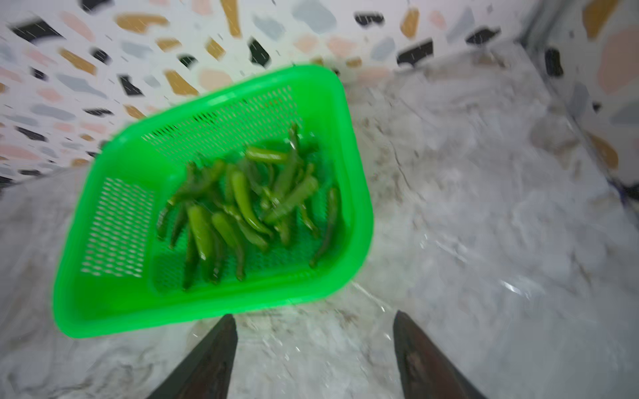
the point at (575, 301) z distance from camera - 21.3 centimetres
the point at (205, 152) z distance from camera - 37.6 centimetres
the point at (280, 321) z distance from camera - 27.6 centimetres
the point at (466, 325) z distance from camera - 22.9 centimetres
the point at (412, 53) z distance from camera - 35.6 centimetres
the point at (215, 98) z distance from camera - 30.9 centimetres
range to the point at (492, 130) - 29.3 centimetres
